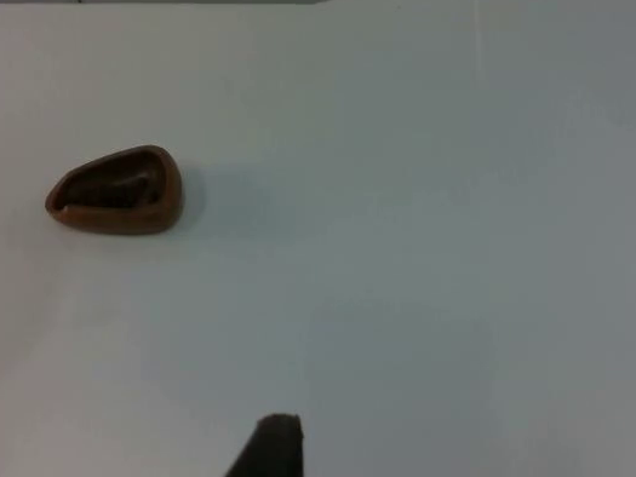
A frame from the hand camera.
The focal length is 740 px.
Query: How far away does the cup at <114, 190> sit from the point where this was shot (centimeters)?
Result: 55.2 centimeters
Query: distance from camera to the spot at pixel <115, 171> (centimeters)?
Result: 55.4 centimeters
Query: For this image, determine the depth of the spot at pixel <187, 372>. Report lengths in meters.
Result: 0.450 meters
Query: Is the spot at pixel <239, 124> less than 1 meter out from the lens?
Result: yes
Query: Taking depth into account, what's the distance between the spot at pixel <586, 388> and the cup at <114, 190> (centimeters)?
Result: 35.3 centimeters
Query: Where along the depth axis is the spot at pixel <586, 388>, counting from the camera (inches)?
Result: 16.8 inches
